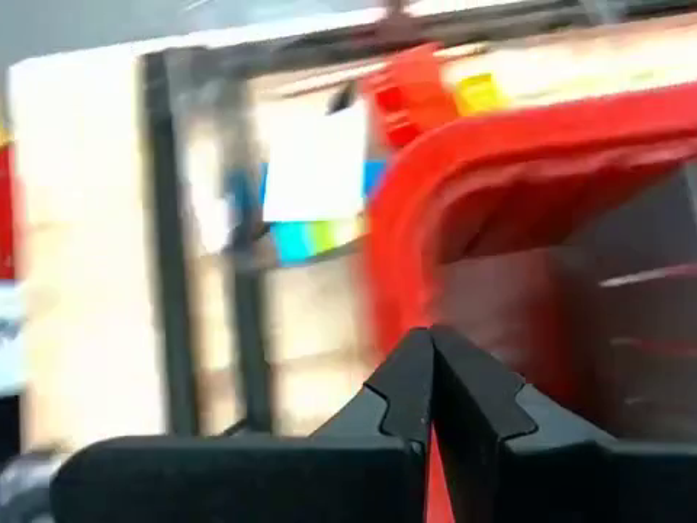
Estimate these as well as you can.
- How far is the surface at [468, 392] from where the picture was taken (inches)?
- Approximately 3 inches.
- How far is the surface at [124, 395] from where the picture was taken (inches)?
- Approximately 15 inches.
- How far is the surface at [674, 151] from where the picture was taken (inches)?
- Approximately 7 inches.
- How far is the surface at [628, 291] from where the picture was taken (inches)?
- Approximately 10 inches.
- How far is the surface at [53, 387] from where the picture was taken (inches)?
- Approximately 15 inches.
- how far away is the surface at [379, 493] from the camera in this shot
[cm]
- About 3 centimetres.
